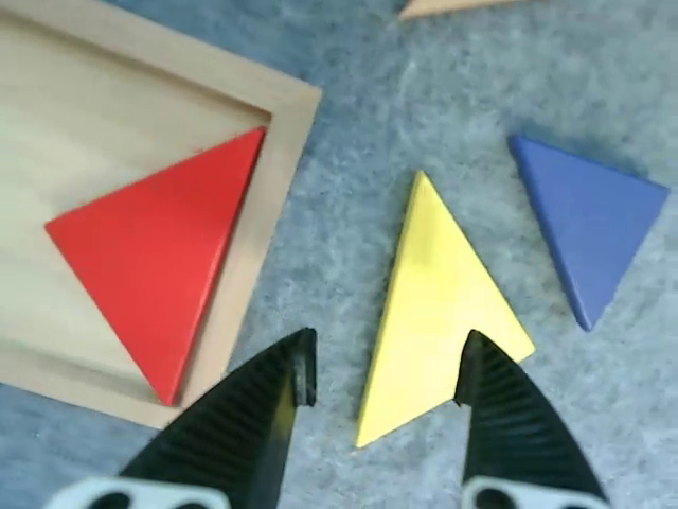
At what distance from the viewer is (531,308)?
15.7 cm

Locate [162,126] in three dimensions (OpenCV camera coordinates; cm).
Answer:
(-5.3, -3.6, 13.4)

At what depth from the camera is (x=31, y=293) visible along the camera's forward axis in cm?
15.1

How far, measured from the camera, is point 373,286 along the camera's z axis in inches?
6.04

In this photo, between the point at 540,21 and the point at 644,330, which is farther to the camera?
the point at 644,330

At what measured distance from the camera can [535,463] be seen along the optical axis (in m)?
0.08

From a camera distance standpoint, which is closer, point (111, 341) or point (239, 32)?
point (239, 32)

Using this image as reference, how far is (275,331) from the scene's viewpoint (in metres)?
0.16

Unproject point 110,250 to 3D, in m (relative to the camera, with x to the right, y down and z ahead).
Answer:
(-0.069, -0.001, 0.138)

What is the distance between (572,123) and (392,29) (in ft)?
0.19

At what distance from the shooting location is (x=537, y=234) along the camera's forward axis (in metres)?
0.15

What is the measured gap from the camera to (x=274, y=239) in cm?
14.8

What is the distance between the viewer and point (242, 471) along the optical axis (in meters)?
0.08

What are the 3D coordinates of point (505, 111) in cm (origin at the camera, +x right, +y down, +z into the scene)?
(4.4, -4.1, 13.6)

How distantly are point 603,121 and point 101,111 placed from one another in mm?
142

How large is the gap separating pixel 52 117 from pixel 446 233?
0.12 metres

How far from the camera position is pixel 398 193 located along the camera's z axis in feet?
0.47

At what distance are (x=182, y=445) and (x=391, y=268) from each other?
0.281 feet

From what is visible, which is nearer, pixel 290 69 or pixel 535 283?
pixel 290 69

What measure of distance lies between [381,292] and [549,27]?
0.09 metres
